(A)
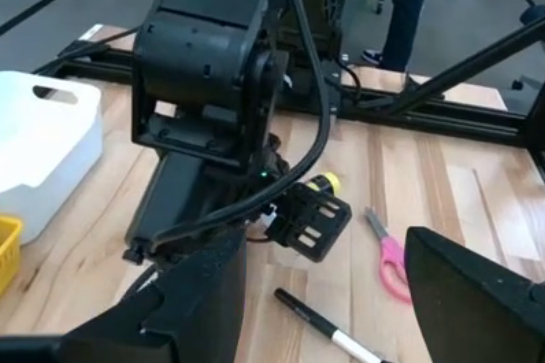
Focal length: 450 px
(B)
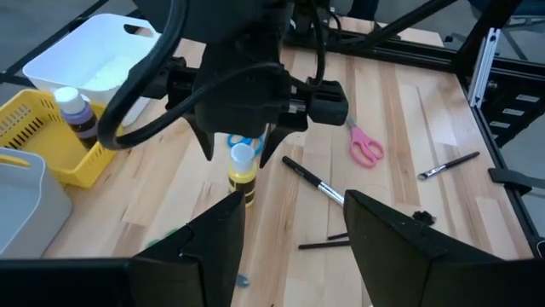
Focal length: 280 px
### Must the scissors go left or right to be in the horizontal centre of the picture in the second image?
left

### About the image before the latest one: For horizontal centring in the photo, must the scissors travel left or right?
left

